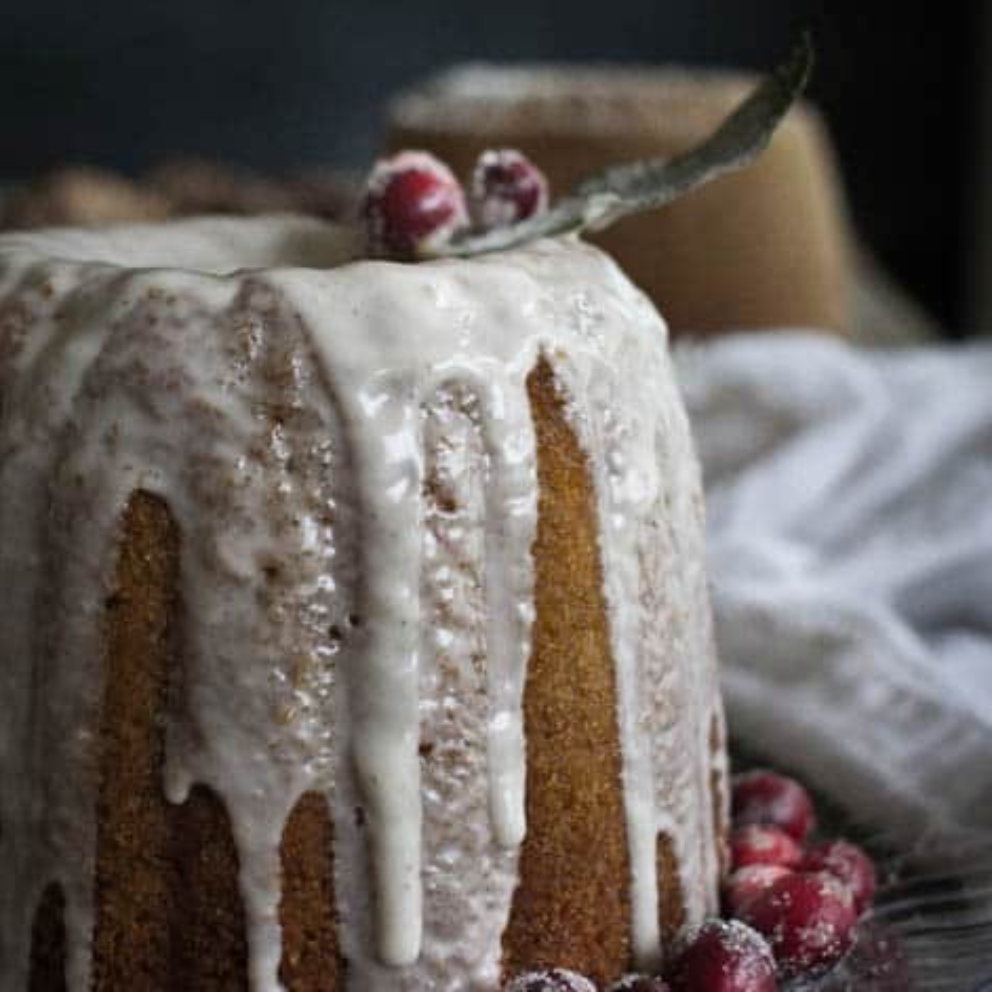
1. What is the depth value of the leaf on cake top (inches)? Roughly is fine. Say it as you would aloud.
twenty-three inches
